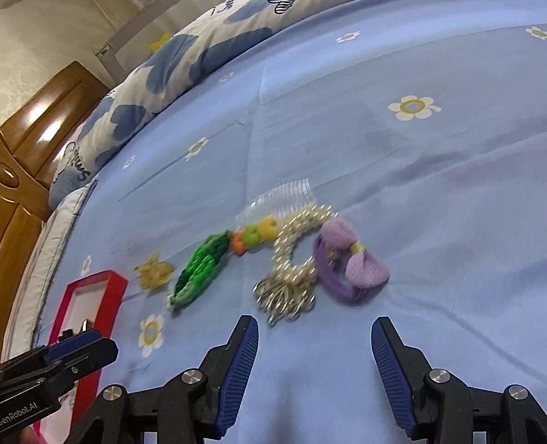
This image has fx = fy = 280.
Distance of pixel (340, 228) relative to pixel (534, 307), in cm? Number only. 12
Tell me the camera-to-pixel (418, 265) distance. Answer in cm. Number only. 15
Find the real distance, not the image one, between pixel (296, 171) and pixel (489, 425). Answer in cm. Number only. 24
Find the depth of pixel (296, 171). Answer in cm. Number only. 26
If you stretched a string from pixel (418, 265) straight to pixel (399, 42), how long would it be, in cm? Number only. 37
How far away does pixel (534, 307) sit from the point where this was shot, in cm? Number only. 9
